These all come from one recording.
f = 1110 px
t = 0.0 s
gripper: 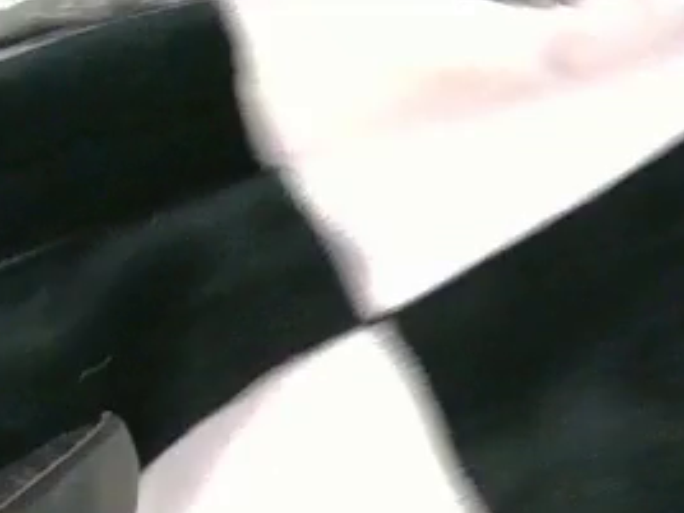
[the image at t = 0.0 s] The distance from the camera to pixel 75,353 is 24 centimetres.
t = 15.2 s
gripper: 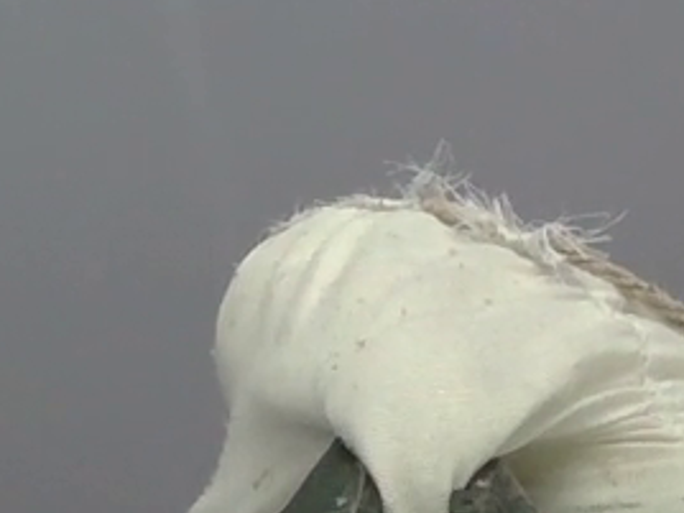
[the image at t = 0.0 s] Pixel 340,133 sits 27 centimetres from the camera.
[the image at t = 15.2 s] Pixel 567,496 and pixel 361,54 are 35 centimetres apart.
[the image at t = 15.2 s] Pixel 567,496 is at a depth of 13 centimetres.
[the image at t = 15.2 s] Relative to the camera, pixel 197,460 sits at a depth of 51 centimetres.
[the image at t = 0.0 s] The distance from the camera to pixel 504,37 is 29 centimetres.
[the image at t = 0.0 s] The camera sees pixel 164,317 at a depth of 24 centimetres.
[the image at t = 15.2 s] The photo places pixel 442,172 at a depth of 47 centimetres.
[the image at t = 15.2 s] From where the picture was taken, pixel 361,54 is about 47 centimetres away.
